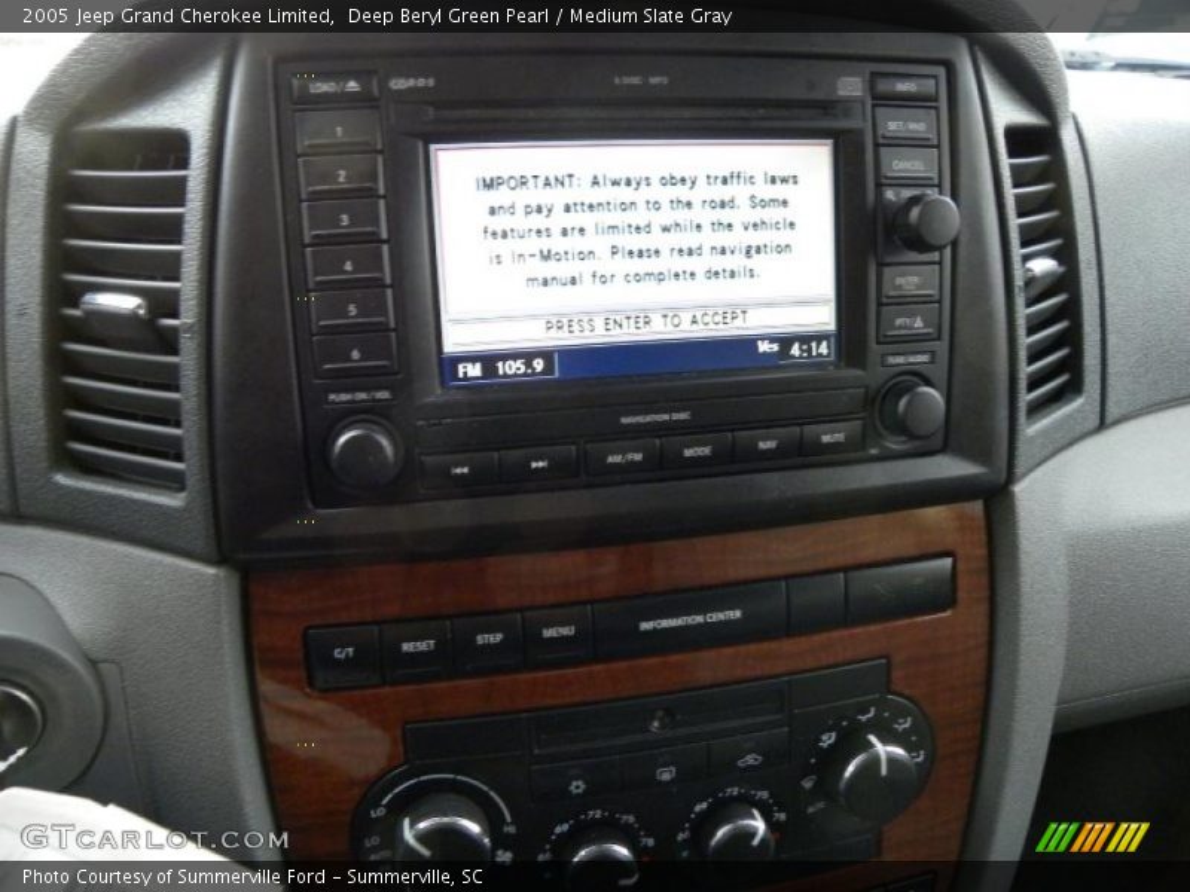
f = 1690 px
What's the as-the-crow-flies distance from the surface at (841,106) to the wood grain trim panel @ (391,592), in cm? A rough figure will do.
19
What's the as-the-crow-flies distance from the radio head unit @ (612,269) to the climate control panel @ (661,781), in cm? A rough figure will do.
16
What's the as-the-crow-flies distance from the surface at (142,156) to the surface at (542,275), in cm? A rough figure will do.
12
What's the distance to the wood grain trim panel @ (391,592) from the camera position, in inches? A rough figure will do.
19
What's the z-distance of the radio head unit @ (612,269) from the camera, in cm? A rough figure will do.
47
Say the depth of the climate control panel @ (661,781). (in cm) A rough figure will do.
51
